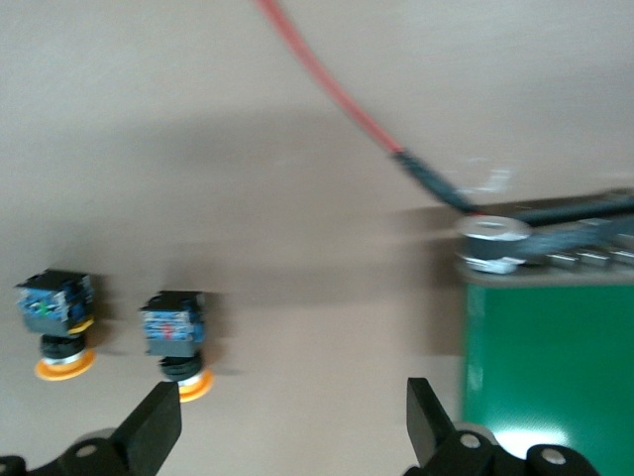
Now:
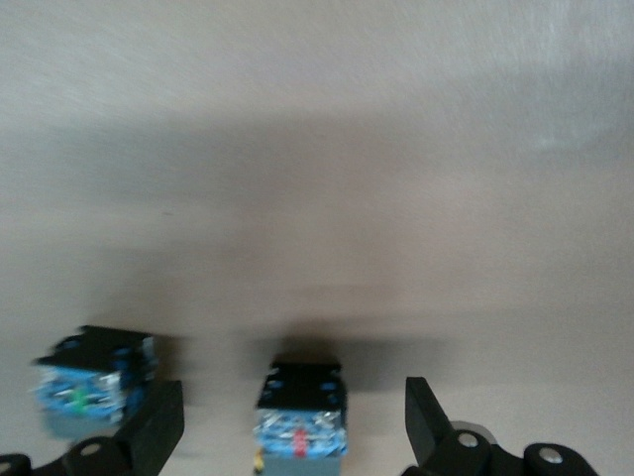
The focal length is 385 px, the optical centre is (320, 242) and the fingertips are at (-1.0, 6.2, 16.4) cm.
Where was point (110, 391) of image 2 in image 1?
[60, 303]
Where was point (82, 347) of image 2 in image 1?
[44, 280]
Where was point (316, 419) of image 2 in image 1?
[174, 317]
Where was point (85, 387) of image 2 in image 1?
[46, 301]
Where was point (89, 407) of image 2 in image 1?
[49, 312]
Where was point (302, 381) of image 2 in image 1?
[173, 298]
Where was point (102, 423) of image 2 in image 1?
[56, 322]
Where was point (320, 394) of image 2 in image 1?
[179, 304]
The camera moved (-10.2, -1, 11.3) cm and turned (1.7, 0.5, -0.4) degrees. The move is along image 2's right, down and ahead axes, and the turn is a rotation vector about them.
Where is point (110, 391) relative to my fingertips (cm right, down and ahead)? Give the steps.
Match in image 1: (60, 303)
Lens distortion: small
Without the rotation = (60, 303) rotated by (-1.7, -0.5, 0.4) degrees = (53, 313)
Disparity in y = 313 − 391 = -78 px
Pixels from centre = 313 − 242 = 71 px
Depth = (focal length × move down − pixels from centre × move ahead) ÷ disparity = (385 × (-1) − 71 × 11.3) ÷ (-78) = (-385 − 802.3) ÷ (-78) = -1187.3 ÷ (-78) = 15.2 cm
Right of the camera = (x − centre x) × depth ÷ focal length = (110 − 320) × 15.2 ÷ 385 = -8.3 cm
Down from the camera = (y − centre y) × depth ÷ focal length = (391 − 242) × 15.2 ÷ 385 = 5.9 cm
Offset = (right, down, depth) − fingertips = (-8.3, 5.9, 15.2) − (-1.0, 6.2, 16.4) = (-7.3, -0.3, -1.2) cm
If I closed now, would that point be between the fingertips? no
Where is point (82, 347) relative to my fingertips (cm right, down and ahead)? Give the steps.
Match in image 1: (44, 280)
Lens distortion: small
Without the rotation = (44, 280) rotated by (-1.7, -0.5, 0.4) degrees = (38, 290)
Disparity in y = 290 − 347 = -57 px
Pixels from centre = 290 − 242 = 48 px
Depth = (focal length × move down − pixels from centre × move ahead) ÷ disparity = (385 × (-1) − 48 × 11.3) ÷ (-57) = (-385 − 542.4) ÷ (-57) = -927.4 ÷ (-57) = 16.3 cm
Right of the camera = (x − centre x) × depth ÷ focal length = (82 − 320) × 16.3 ÷ 385 = -10.1 cm
Down from the camera = (y − centre y) × depth ÷ focal length = (347 − 242) × 16.3 ÷ 385 = 4.4 cm
Offset = (right, down, depth) − fingertips = (-10.1, 4.4, 16.3) − (-1.0, 6.2, 16.4) = (-9.1, -1.8, -0.1) cm
If I closed now, would that point be between the fingertips? no
